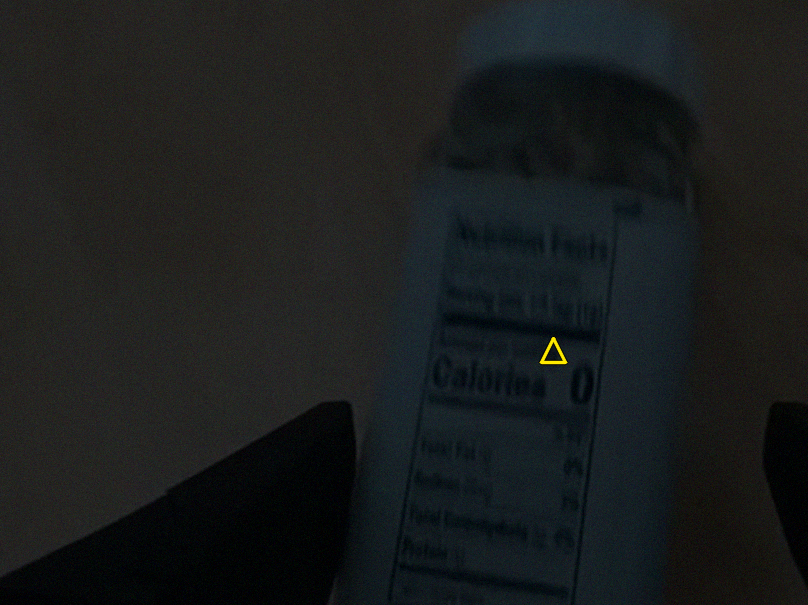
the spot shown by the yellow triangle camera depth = 3.8 inches
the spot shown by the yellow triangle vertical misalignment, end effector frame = up by 0.7 inches
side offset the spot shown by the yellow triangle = left by 0.1 inches
